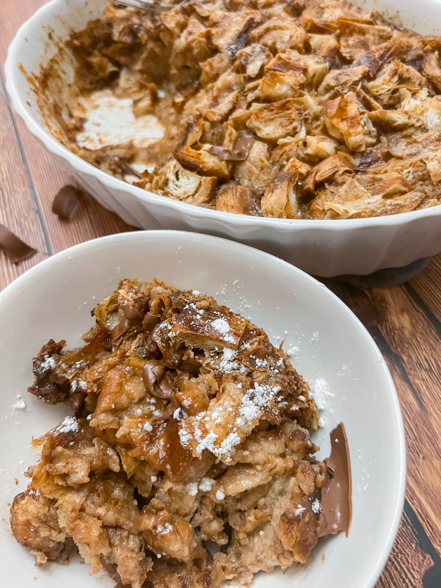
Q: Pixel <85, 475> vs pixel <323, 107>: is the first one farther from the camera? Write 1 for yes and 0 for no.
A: 0
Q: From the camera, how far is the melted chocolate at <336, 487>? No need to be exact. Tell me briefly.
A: The estimated depth of the melted chocolate at <336, 487> from the camera is 220 millimetres.
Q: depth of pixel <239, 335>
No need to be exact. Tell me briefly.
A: Relative to the camera, pixel <239, 335> sits at a depth of 227 millimetres.
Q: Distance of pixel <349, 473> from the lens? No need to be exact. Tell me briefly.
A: The estimated depth of pixel <349, 473> from the camera is 224 millimetres.
